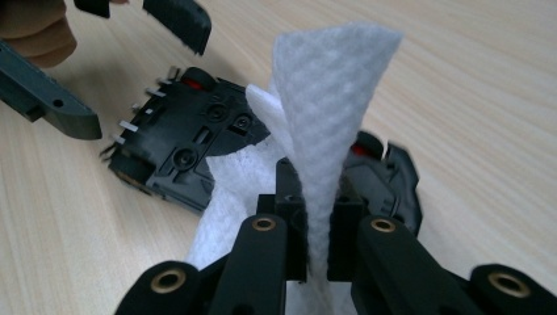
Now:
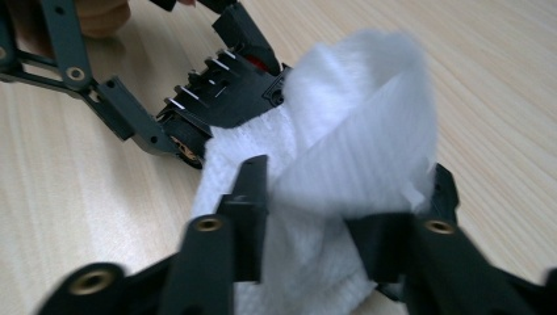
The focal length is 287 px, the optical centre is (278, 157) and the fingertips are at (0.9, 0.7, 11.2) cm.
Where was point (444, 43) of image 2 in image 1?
[409, 18]
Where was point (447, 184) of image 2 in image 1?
[402, 163]
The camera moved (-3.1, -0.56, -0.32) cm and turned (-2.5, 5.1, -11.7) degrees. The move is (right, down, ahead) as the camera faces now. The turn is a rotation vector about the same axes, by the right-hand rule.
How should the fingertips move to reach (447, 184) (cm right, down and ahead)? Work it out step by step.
Match in image 1: (402, 163)
Lens distortion: small
Corrected for the turn = (402, 163) rotated by (2.5, -5.1, 11.7) degrees = (370, 172)
Disparity in x = 370 - 447 = -77 px
Pixels from centre = 370 - 278 = 92 px
Depth = (focal length * move right - pixels from centre * move ahead) / disparity = (287 * (-3.1) - 92 * (-0.32)) / (-77) = (-889.7 - (-29.44)) / (-77) = -860.26 / (-77) = 11.2 cm
Right of the camera = (x - centre x) * depth / focal length = (447 - 278) * 11.2 / 287 = 6.6 cm
Down from the camera = (y - centre y) * depth / focal length = (184 - 157) * 11.2 / 287 = 1.1 cm
Offset = (right, down, depth) - fingertips = (6.6, 1.1, 11.2) - (0.9, 0.7, 11.2) = (5.7, 0.4, 0.0) cm
Would closing now pinch that exact spot? no
